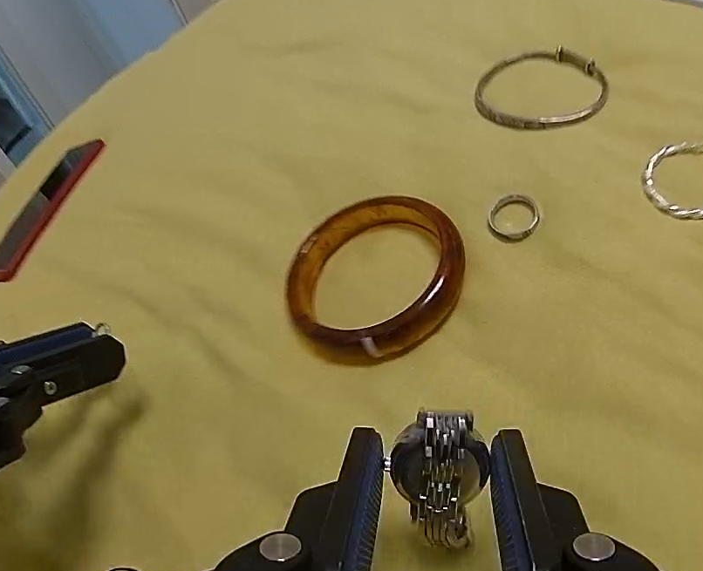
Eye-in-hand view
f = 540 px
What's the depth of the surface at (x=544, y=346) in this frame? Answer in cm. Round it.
17 cm
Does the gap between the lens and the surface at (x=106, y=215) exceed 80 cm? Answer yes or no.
No
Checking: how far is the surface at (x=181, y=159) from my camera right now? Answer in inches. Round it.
14 in
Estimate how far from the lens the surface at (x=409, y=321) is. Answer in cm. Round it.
19 cm
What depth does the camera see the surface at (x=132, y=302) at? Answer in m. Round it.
0.28 m
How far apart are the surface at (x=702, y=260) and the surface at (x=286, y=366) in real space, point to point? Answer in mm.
165 mm
